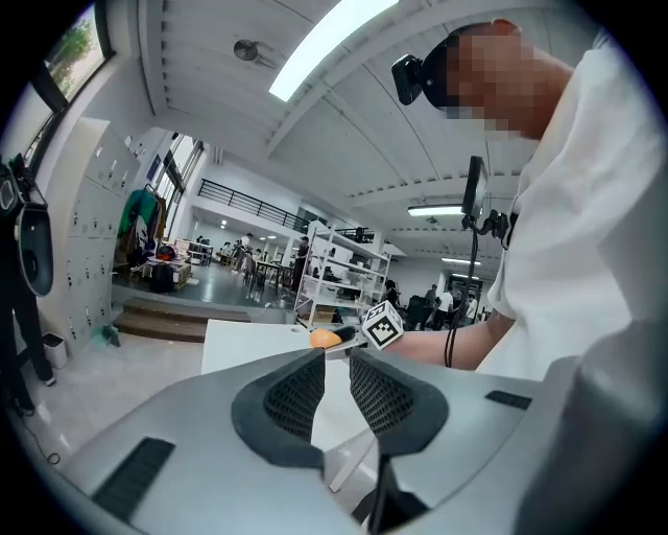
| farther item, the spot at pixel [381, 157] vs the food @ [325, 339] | The spot at pixel [381, 157] |
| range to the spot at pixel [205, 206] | 5.06 m |
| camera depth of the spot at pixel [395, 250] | 5.36 m |
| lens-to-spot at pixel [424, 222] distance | 3.53 m |
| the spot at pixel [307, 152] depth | 2.21 m |
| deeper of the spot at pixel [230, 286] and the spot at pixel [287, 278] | The spot at pixel [287, 278] |
